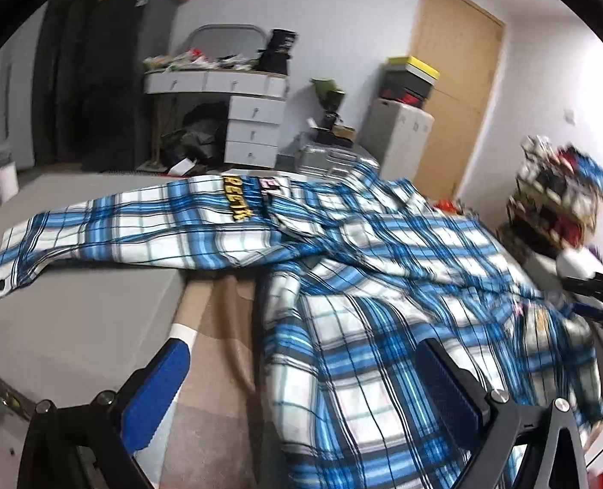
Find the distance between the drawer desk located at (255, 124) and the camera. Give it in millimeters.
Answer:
around 1513 mm
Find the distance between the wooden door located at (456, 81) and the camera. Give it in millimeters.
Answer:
around 1710 mm
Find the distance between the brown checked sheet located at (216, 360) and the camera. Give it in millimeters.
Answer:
around 178 mm
